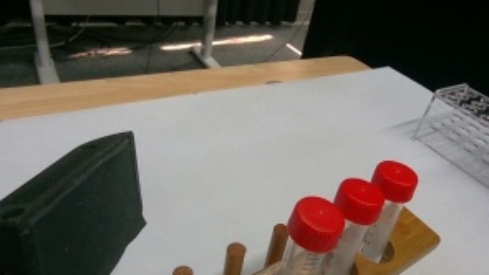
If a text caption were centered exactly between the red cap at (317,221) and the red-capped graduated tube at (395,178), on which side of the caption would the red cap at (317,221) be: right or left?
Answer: Left
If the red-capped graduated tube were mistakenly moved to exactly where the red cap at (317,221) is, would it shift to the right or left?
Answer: Left
